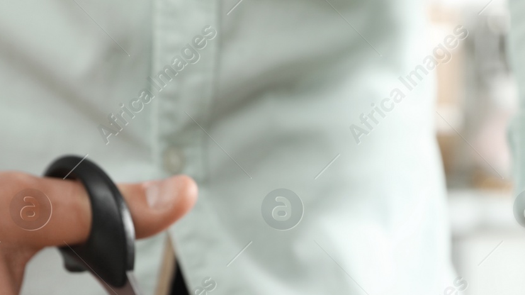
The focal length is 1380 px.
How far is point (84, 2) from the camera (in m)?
0.728
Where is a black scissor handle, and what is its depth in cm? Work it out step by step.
Location: (104, 223)
Edge pixels: (79, 156), (118, 286)
Size in the image = sqrt((118 - 79)**2 + (286 - 156)**2) = 136 px
True size ~ 6.0 cm
Distance from the camera = focal length * true size / size in the image = 1380 * 6.0 / 136 = 60.9 cm
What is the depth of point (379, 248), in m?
0.822
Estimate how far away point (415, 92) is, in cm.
85.5
